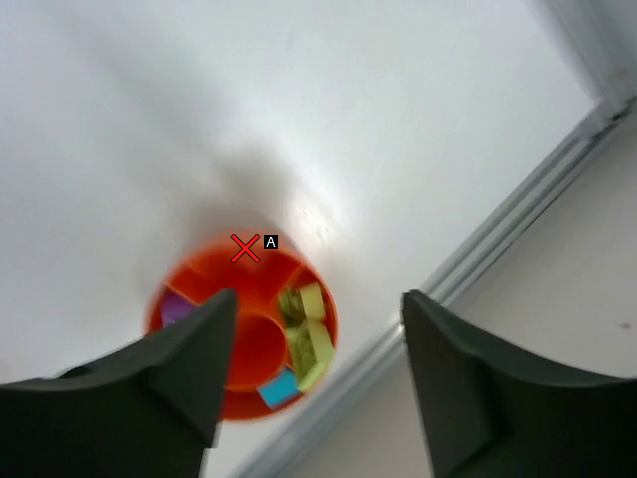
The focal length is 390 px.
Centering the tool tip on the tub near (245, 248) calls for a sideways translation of 7.1 cm left.
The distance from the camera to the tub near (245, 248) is 36.8 cm.
